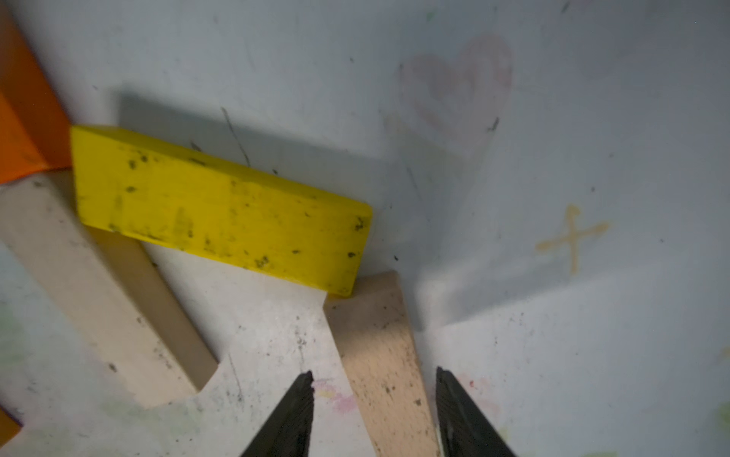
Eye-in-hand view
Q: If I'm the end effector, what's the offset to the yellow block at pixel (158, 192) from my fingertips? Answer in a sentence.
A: In the end effector's own frame, reaching the yellow block at pixel (158, 192) takes a move of 6.7 cm to the left, 6.3 cm up and 1.5 cm forward.
